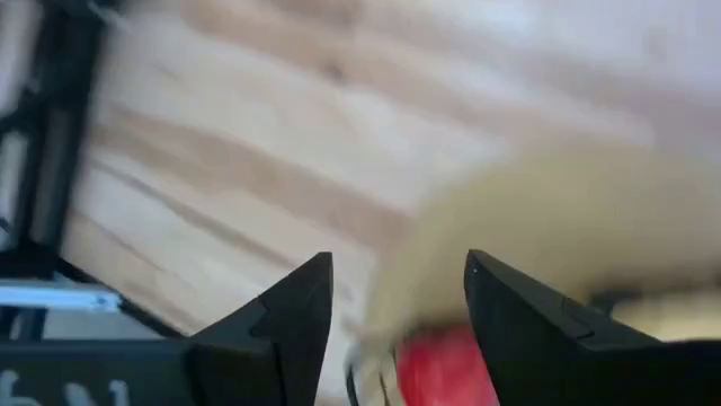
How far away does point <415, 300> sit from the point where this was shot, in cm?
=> 33.6 cm
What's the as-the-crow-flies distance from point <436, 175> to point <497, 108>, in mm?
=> 74 mm
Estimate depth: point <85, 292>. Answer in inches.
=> 17.1 in
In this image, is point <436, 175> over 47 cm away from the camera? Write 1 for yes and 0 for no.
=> 0
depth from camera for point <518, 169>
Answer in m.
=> 0.300 m
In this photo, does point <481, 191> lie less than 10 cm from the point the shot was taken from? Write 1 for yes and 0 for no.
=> 0
